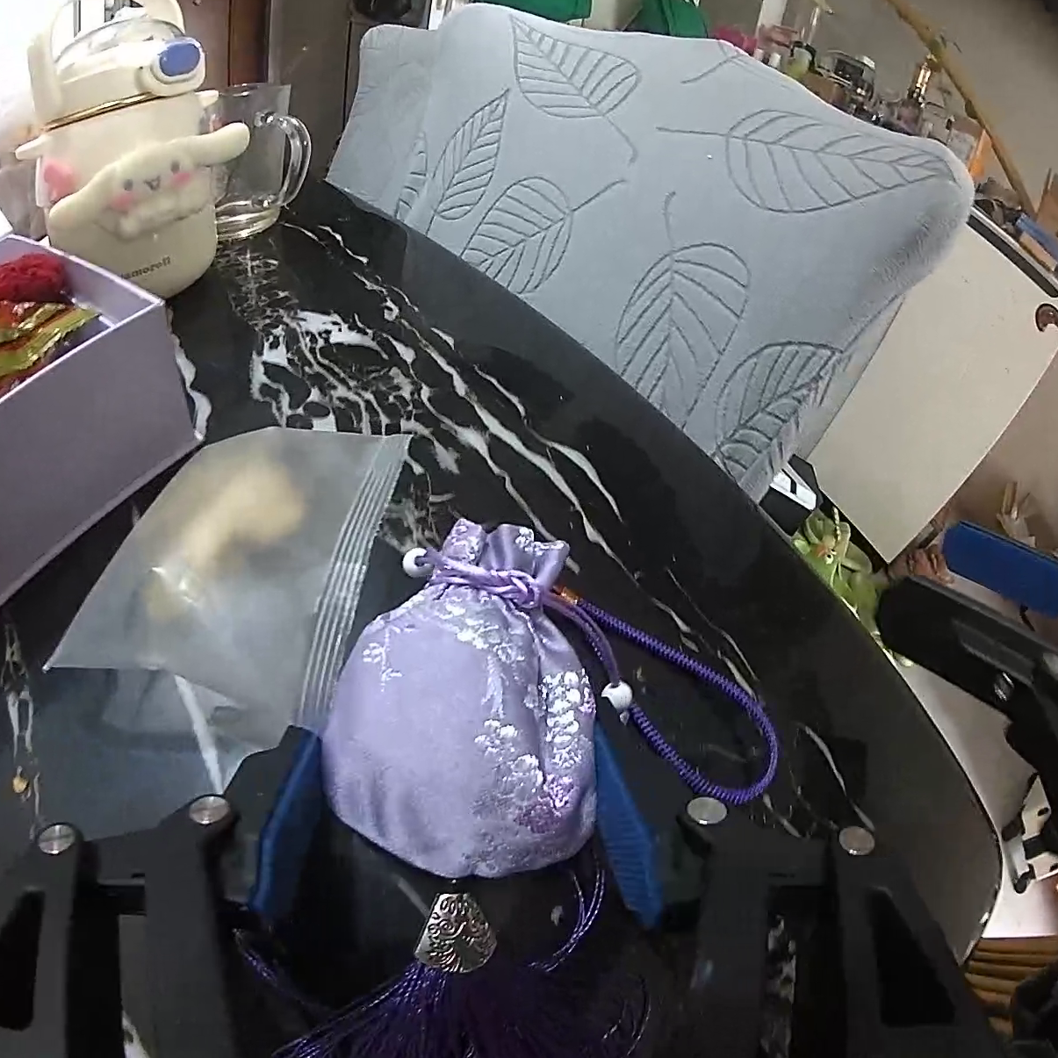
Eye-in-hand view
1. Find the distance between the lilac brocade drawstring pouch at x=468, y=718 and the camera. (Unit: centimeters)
approximately 9.6 cm
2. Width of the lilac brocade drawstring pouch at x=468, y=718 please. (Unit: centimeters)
approximately 5.4 cm
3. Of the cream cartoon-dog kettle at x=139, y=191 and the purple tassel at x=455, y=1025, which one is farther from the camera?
the cream cartoon-dog kettle
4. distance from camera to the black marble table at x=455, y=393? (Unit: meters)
approximately 0.206 m
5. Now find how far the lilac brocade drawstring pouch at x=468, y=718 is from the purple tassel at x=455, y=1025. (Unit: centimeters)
approximately 6.9 cm
